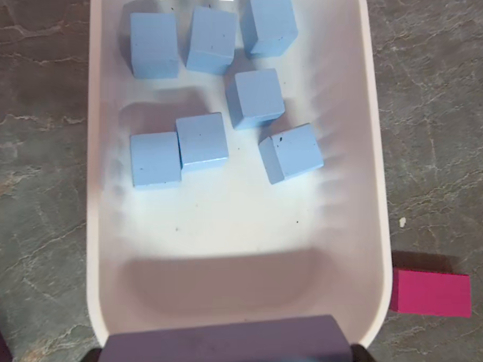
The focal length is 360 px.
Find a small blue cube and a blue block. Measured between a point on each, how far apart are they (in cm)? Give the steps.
Small blue cube: pixel (291, 155), depth ≈ 23.7 cm
Blue block: pixel (202, 130), depth ≈ 22.7 cm
Gap across the image ≈ 5.9 cm
Depth gap = 23.7 - 22.7 = 1.0 cm
Total distance = sqrt(gap across the image^2 + depth gap^2) = sqrt(5.9^2 + 1.0^2) = 6.0 cm
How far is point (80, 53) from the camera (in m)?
0.252
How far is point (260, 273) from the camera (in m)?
0.253
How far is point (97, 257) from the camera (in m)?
0.176
